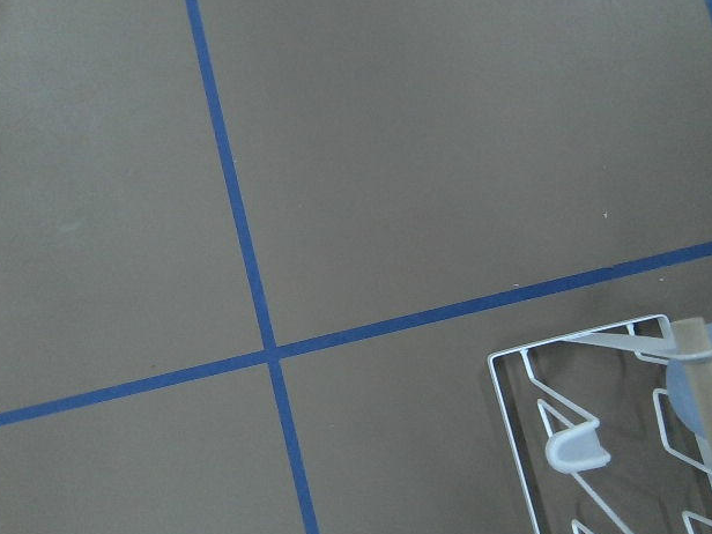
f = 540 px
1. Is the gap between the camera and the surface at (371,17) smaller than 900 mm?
Yep.
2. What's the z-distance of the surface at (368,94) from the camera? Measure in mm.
438 mm.
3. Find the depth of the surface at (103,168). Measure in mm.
454 mm.
